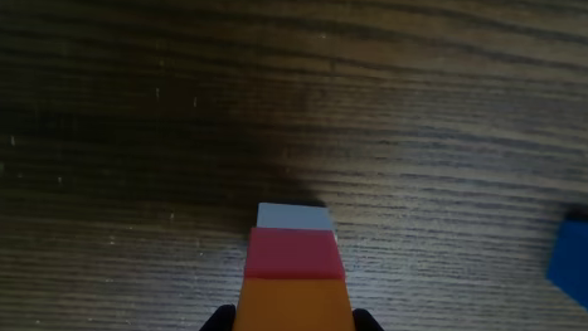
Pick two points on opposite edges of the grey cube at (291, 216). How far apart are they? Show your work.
True size ≈ 2.6 cm
Endpoints: (258, 214), (331, 219)
Apparent size = √((331 − 258)² + (219 − 214)²) = 73 px
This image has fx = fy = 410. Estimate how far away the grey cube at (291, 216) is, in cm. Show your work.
Distance = focal length × true size / apparent size = 410 × 2.6 / 73 = 14.6 cm
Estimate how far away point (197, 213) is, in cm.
15.3
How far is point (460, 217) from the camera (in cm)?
15.8
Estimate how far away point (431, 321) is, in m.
0.169
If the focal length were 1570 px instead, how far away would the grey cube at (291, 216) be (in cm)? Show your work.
Distance = focal length × true size / apparent size = 1570 × 2.6 / 73 = 55.9 cm
